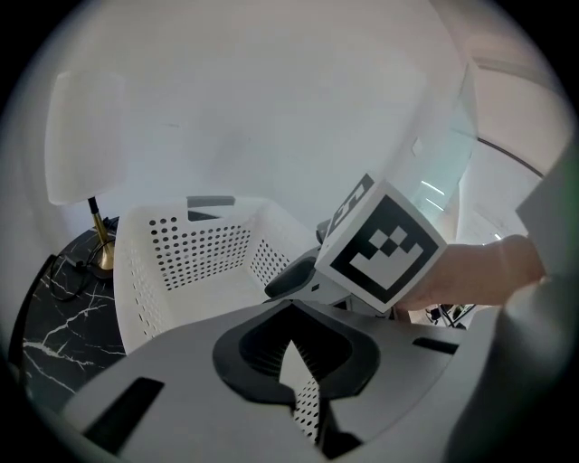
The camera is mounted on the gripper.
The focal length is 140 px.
Query: Seen from the camera, which is farther off, the surface at (181, 321) or the surface at (171, 155)?
Result: the surface at (171, 155)
Query: what is distance of the surface at (330, 248) to the camera
Result: around 7.6 cm
Query: What's the distance from my viewpoint to the surface at (241, 200)?
Result: around 23.5 cm
